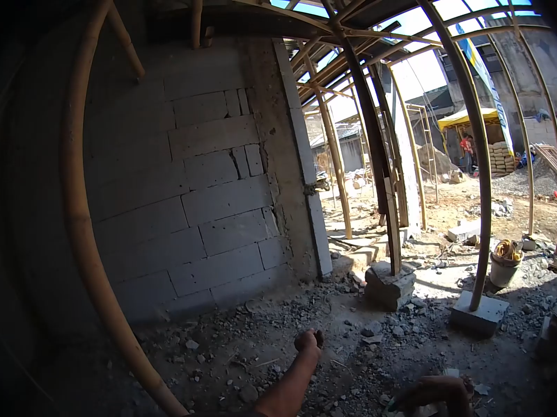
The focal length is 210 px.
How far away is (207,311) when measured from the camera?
1225mm

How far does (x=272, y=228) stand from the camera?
4.467 ft

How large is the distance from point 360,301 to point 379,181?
31.21 inches

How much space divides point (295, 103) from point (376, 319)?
4.807 feet

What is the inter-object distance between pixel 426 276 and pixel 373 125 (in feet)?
3.94

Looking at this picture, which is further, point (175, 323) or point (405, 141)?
point (405, 141)

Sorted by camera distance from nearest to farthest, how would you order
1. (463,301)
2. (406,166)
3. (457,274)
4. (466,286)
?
(463,301), (466,286), (457,274), (406,166)

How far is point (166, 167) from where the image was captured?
1108mm

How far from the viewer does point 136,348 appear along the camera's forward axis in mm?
354

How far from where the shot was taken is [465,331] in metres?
0.64

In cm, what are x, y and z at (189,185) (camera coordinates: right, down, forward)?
(-51.4, -14.0, 116.1)

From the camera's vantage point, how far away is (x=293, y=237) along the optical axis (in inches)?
55.48

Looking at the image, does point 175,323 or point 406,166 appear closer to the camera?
point 175,323

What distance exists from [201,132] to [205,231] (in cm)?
59.6

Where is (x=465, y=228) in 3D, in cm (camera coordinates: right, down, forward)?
(199.2, 18.9, 162.7)

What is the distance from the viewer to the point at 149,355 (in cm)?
90.1

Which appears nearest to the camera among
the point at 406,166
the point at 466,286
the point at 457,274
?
the point at 466,286

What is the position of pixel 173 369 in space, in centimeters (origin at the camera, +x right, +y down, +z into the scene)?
(-59.2, 87.6, 82.0)

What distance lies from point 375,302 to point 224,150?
1302 mm

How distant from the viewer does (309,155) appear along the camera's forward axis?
1.37m

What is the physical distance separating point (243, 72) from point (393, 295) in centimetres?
169.6

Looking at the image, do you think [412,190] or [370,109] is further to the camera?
[412,190]

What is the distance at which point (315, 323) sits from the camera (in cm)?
115.0
